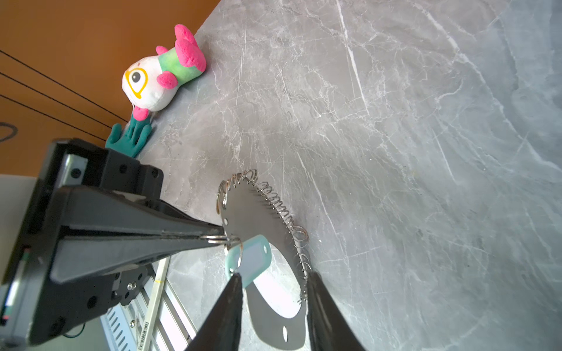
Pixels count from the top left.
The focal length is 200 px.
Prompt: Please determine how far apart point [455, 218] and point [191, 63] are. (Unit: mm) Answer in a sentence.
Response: Point [191, 63] lies at a distance from point [455, 218] of about 484 millimetres.

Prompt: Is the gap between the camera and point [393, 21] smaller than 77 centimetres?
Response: yes

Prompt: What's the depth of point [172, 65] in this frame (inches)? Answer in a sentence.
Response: Point [172, 65] has a depth from the camera of 15.9 inches.

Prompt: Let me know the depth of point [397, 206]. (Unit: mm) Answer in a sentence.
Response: Looking through the camera, point [397, 206] is about 238 millimetres away.

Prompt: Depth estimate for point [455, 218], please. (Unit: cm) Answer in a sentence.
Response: The range from the camera to point [455, 218] is 21.5 centimetres.

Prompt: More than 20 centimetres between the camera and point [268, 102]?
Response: yes

